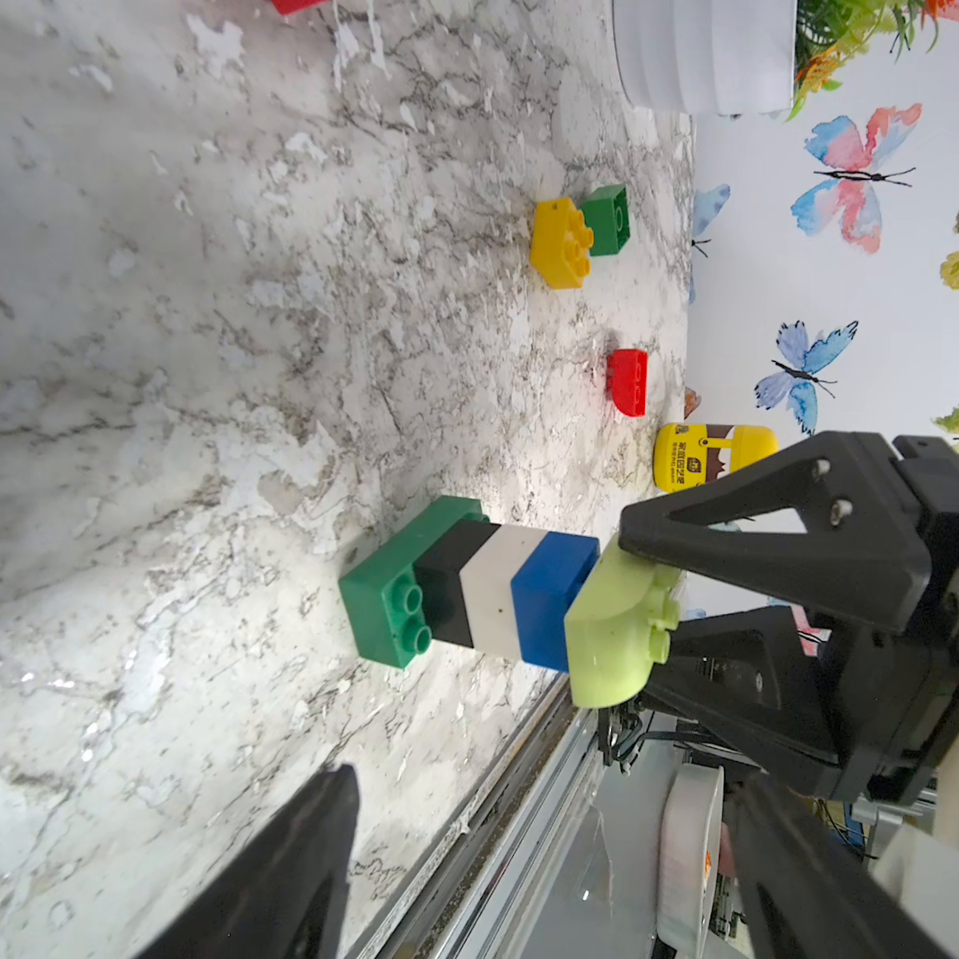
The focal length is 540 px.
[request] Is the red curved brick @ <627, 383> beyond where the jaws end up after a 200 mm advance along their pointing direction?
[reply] yes
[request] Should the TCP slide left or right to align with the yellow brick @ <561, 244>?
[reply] right
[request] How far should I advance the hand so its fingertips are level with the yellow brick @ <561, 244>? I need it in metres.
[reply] approximately 0.239 m
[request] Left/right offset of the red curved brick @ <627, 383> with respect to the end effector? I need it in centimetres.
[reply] 6.6 cm right
